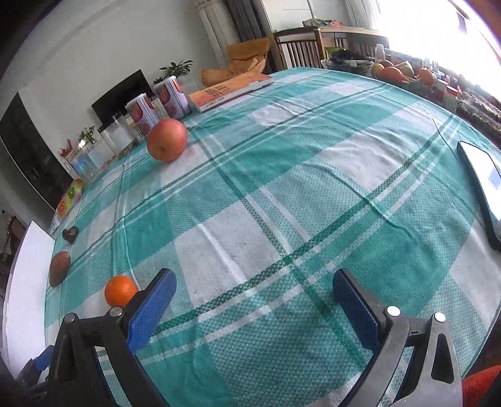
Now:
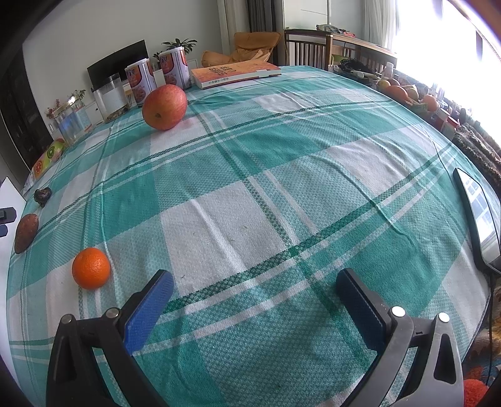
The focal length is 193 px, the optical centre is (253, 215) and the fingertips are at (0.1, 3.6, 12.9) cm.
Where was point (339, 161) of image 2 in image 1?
[331, 163]
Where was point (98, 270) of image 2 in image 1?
[126, 293]
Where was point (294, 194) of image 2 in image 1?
[288, 205]
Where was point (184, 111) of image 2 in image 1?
[185, 141]
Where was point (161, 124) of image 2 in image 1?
[166, 157]
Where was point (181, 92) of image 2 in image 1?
[179, 124]
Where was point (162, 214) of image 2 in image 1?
[176, 240]
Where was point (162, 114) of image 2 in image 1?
[165, 147]
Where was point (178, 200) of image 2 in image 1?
[188, 226]
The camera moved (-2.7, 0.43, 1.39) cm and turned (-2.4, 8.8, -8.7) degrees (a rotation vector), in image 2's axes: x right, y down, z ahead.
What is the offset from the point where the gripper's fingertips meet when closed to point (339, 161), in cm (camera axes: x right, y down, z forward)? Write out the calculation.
Same point in image 1: (331, 163)
Lens distortion: noticeable, but triangulation still works here
Corrected for the turn = (331, 163) rotated by (2.4, -8.8, 8.7) degrees = (306, 167)
Disparity in x = 306 - 339 = -33 px
Pixels from centre = 306 - 253 = 53 px
Depth = (focal length · move right - pixels from centre · move ahead) / disparity = (193 · (-2.7) - 53 · 1.39) / (-33) = (-521.1 - 73.67) / (-33) = -594.77 / (-33) = 18.0 cm
Right of the camera ≈ 8.9 cm
Down from the camera ≈ -5.7 cm
Offset = (right, down, depth) - fingertips = (8.9, -5.7, 18.0) - (0.1, 3.6, 12.9) = (8.8, -9.3, 5.1) cm
Between the fingers? no
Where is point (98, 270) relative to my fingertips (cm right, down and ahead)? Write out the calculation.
Same point in image 1: (126, 293)
Lens distortion: too large to triangulate
Depth ≈ 10.0 cm
Right of the camera ≈ -11.0 cm
Down from the camera ≈ 3.9 cm
Offset = (right, down, depth) - fingertips = (-11.0, 3.9, 10.0) - (0.1, 3.6, 12.9) = (-11.1, 0.3, -2.9) cm
Between the fingers? no
